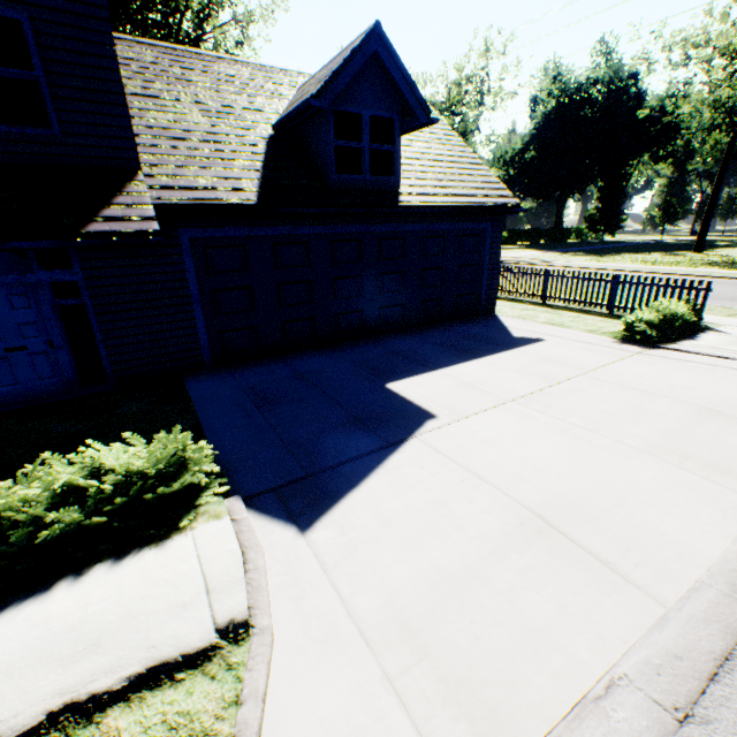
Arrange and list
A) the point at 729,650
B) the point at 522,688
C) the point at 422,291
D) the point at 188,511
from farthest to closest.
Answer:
the point at 422,291 > the point at 188,511 > the point at 729,650 > the point at 522,688

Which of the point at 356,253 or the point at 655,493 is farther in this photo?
the point at 356,253

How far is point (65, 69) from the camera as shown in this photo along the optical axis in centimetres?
592

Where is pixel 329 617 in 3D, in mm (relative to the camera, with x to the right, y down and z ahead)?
(-301, 1946, 2877)

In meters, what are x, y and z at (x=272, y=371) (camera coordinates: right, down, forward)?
(-2.13, 0.06, 8.18)

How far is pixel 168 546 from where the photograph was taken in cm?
354

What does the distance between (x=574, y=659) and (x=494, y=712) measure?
71 centimetres

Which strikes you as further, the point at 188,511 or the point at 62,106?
the point at 62,106

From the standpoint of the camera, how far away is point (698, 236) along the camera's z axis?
33.1 meters

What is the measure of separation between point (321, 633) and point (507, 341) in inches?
336

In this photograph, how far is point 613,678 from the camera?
246 centimetres

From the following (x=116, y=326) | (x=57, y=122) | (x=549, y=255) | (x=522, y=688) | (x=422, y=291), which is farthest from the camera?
(x=549, y=255)

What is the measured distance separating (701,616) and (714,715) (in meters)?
0.75

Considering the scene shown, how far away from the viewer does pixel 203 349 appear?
823 centimetres

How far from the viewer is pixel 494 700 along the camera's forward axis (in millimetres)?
2365

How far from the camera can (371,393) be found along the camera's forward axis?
6934mm

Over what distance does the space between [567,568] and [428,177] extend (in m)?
10.6

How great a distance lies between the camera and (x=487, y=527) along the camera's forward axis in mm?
3672

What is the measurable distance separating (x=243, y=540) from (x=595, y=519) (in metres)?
3.53

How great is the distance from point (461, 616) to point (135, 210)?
24.1 feet

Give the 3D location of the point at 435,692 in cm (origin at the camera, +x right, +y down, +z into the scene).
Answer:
(44, 212, 241)

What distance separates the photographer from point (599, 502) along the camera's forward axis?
3.96m

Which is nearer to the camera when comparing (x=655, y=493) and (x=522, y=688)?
(x=522, y=688)
